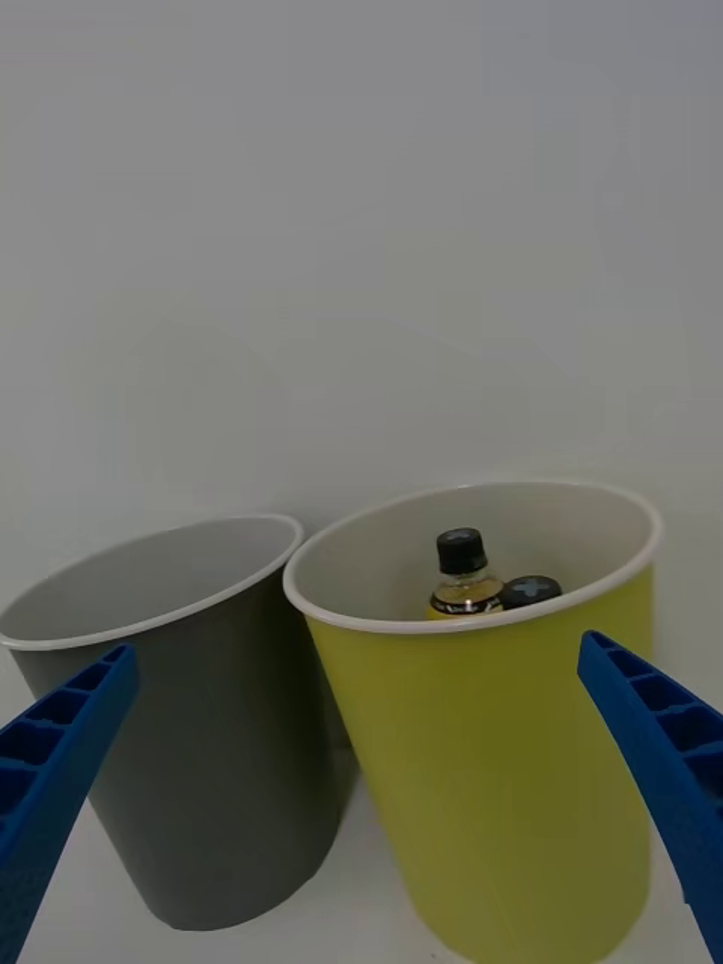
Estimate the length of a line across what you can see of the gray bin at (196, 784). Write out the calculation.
True span ≈ 28.6 cm
Edge pixels: (128, 543), (311, 876)
Apparent span = √((311 - 128)² + (876 - 543)²) = 380 px
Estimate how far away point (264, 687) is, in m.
0.361
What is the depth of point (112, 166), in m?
0.447
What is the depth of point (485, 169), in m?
0.358
